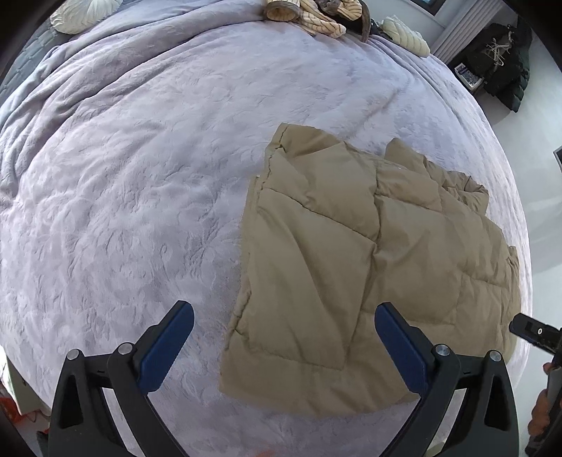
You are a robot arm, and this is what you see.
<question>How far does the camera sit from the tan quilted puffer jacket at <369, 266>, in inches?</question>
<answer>Somewhere near 6.5 in.</answer>
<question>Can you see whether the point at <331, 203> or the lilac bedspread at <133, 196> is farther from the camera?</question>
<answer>I'd go with the lilac bedspread at <133, 196>.</answer>
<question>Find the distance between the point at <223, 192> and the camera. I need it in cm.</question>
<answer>23.5 cm, roughly.</answer>
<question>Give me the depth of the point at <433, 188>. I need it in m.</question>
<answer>Around 0.196 m.</answer>
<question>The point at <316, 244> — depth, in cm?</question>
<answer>Close to 15.5 cm.</answer>
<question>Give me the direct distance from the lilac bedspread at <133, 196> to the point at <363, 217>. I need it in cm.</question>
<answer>Approximately 25.0 cm.</answer>
